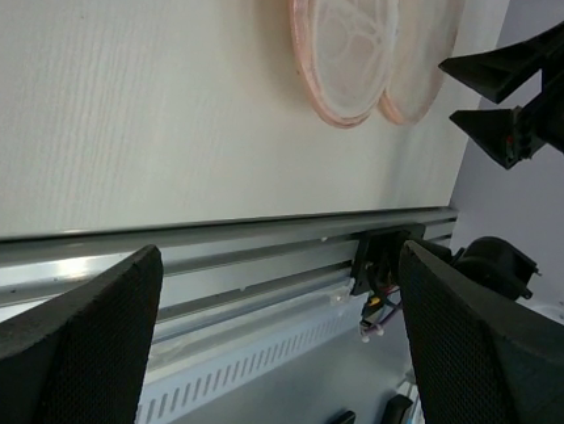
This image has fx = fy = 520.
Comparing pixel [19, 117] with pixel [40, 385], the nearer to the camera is pixel [40, 385].
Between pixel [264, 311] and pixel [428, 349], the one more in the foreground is pixel [428, 349].
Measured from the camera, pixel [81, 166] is 23 cm away.
